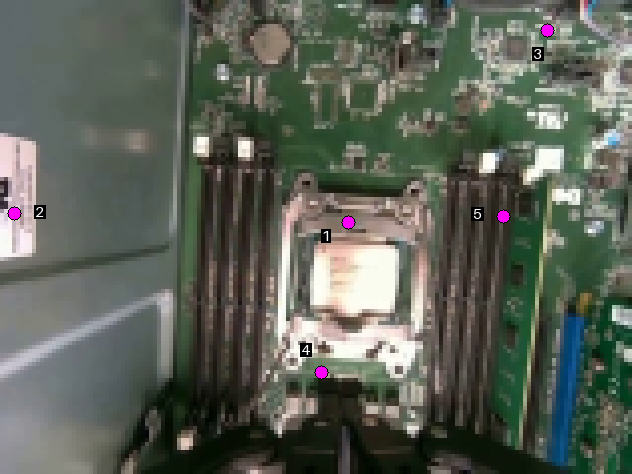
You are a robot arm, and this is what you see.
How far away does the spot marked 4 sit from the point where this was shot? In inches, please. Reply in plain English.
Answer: Approximately 8.1 inches.
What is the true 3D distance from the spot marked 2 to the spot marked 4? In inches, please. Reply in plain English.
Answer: Roughly 6.1 inches in a straight line.
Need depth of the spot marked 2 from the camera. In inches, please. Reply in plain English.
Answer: The camera is 3.8 inches from the spot marked 2.
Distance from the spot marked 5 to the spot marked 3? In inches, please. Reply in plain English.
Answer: Around 3.8 inches.
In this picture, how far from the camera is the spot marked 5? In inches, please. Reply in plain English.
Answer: 7.6 inches, roughly.
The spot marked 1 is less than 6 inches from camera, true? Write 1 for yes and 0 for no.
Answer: 0
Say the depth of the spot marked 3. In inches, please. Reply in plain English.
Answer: 7.6 inches, roughly.
